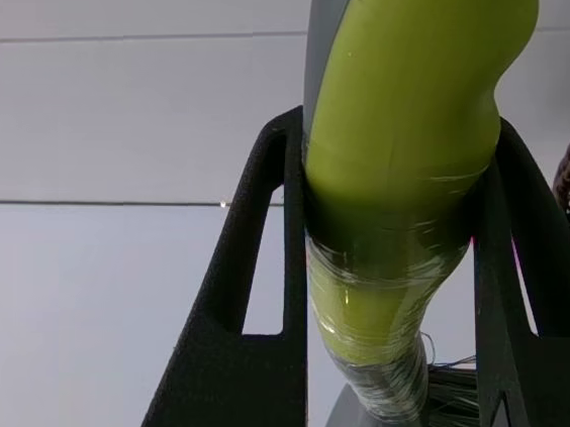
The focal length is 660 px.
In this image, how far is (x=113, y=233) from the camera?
23.32 inches

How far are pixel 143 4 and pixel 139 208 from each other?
0.333m

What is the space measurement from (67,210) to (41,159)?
0.133m

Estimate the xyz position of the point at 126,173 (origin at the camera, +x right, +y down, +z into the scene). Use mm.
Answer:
(-115, -30, 489)

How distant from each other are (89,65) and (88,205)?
28.4 cm

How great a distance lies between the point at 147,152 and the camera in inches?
17.61

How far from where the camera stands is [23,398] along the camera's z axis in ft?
2.069

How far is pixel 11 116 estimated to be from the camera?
399 mm

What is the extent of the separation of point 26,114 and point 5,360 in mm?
321

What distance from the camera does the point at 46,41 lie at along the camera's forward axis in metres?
0.307

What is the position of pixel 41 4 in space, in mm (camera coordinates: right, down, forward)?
(-102, -88, 276)

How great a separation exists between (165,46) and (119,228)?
1.035 ft

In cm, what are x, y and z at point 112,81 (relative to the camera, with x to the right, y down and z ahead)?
(-8.9, -6.9, 34.3)

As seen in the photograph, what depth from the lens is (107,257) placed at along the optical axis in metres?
0.597

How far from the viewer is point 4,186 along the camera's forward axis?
54.1 cm

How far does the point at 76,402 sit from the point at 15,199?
19.4 centimetres

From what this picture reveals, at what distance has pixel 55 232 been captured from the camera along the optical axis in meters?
0.602

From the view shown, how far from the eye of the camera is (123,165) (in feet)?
1.559
